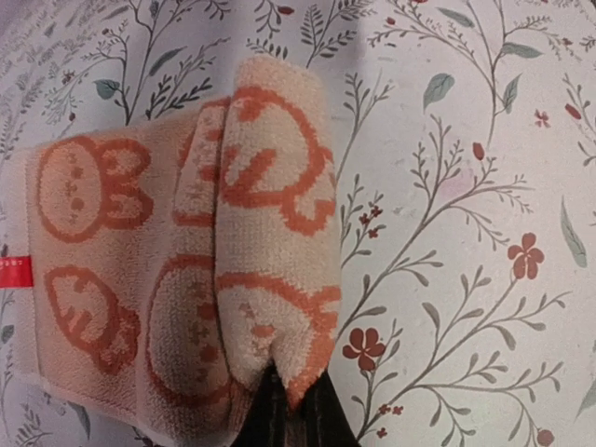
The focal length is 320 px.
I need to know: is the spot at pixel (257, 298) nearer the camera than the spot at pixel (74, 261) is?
yes
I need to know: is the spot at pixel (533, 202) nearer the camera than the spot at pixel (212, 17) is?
yes
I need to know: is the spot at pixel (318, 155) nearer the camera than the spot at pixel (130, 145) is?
yes
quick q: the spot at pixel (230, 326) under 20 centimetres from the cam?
yes
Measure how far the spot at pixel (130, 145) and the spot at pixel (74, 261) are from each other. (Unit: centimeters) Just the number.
5.6
